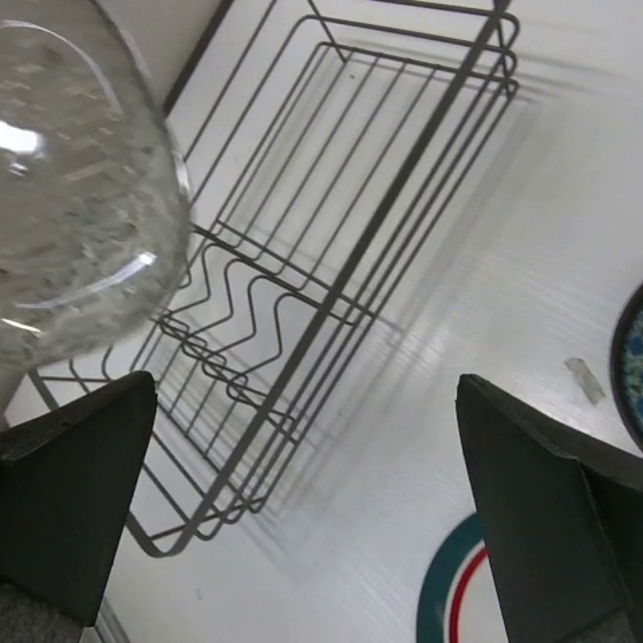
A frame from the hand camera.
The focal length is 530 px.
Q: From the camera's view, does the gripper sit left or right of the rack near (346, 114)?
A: Left.
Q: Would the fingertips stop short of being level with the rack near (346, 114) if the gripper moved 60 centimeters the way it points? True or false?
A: False.
